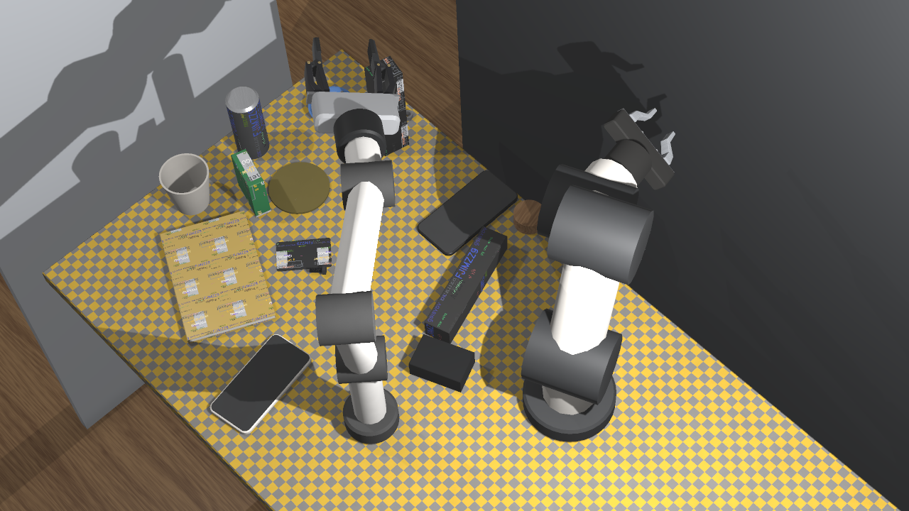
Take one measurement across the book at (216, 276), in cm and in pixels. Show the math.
Real size ≈ 13.7 cm
Edge pixels: (174, 289), (260, 264)
Size in the image = sqrt((260 - 174)^2 + (289 - 264)^2) = 90 px
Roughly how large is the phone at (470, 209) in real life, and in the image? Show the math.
Real size ≈ 15.7 cm
Edge pixels: (431, 243), (503, 182)
Size in the image = sqrt((503 - 431)^2 + (243 - 182)^2) = 94 px
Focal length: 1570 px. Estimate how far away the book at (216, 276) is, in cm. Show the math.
Distance from the camera = focal length * real size / size in the image = 1570 * 13.7 / 90 = 239.0 cm
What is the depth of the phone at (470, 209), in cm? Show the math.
Distance from the camera = focal length * real size / size in the image = 1570 * 15.7 / 94 = 262.2 cm
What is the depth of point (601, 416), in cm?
225.6
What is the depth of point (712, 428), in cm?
227.9
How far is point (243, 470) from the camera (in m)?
2.267
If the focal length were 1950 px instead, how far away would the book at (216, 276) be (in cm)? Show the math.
Distance from the camera = focal length * real size / size in the image = 1950 * 13.7 / 90 = 296.8 cm
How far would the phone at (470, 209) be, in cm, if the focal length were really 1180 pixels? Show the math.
Distance from the camera = focal length * real size / size in the image = 1180 * 15.7 / 94 = 197.1 cm
